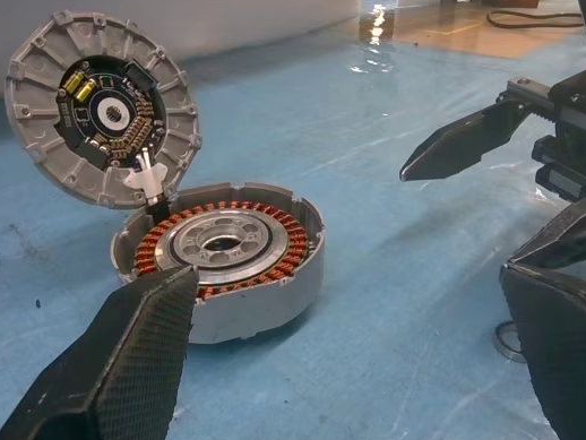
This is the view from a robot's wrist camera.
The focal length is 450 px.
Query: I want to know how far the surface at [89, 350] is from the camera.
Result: It's 2.6 inches away.
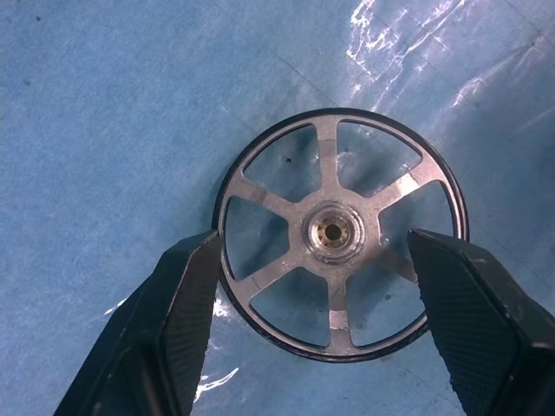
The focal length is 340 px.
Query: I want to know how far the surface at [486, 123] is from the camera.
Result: It's 5.1 inches away.
